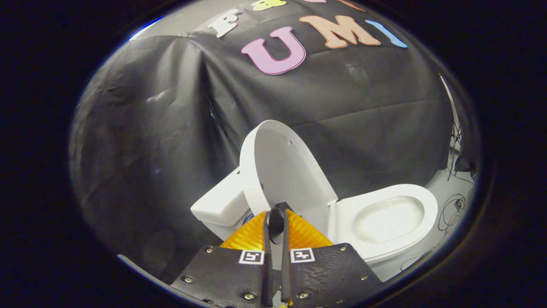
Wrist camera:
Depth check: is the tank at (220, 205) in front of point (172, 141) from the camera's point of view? yes
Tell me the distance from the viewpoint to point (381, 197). 39 cm
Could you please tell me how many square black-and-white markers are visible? Two markers
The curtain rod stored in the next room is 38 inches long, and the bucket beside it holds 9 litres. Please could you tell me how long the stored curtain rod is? 38 inches
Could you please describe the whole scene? A white toilet with its lid raised stands in front of a dark, wrinkled sheet. Colourful letters are visible along the top. A black gripper with orange parts reaches in from the bottom edge.
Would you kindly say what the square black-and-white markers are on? On the gripper
